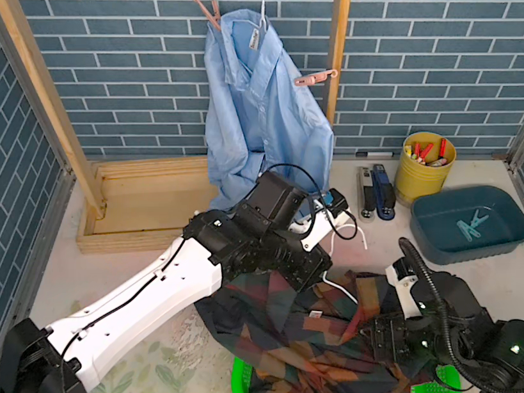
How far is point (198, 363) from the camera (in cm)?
89.3
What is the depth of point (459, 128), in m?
1.210
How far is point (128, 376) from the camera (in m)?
0.875
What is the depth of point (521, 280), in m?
1.020
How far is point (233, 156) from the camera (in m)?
1.050
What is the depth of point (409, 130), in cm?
121.4
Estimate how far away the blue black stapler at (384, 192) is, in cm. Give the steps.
Edges: (379, 164), (389, 220)
Physical size ≈ 14.3 cm
Size in pixels = √((389 - 379)² + (220 - 164)²) = 57 px
Focal length ≈ 470 px
Depth = focal length · physical size / size in pixels = 470 · 14.3 / 57 = 117.9 cm
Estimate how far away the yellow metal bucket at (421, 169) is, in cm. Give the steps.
Edges: (406, 206), (436, 132)
Physical size ≈ 18.1 cm
Size in pixels = √((436 - 406)² + (206 - 132)²) = 80 px
Depth = focal length · physical size / size in pixels = 470 · 18.1 / 80 = 106.3 cm
